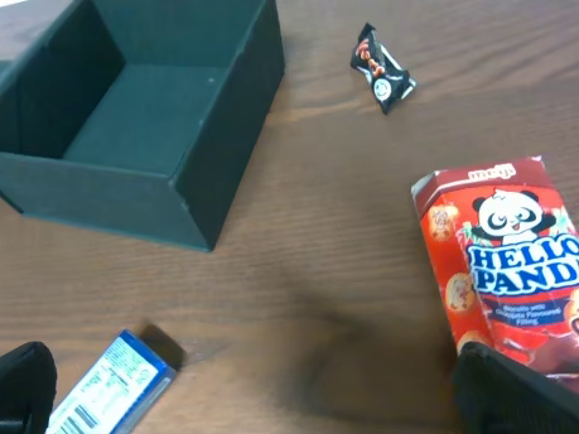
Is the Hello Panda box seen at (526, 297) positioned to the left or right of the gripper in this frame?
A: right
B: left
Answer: A
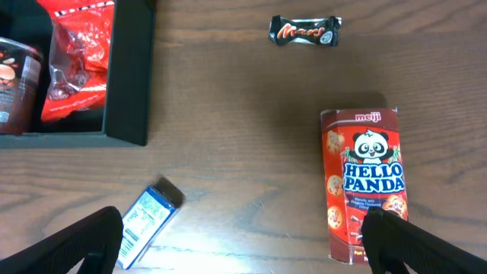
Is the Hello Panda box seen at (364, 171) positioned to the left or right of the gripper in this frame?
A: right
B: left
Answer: A
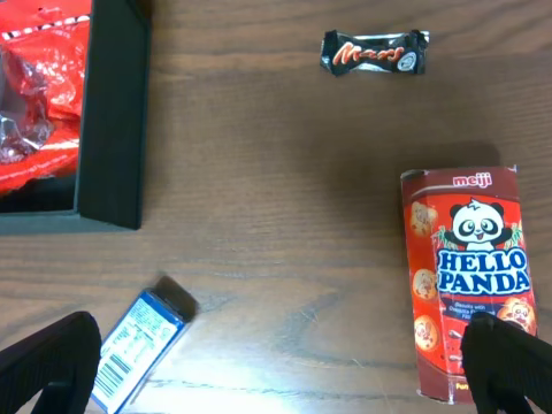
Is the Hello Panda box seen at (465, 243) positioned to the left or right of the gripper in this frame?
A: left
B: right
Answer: B
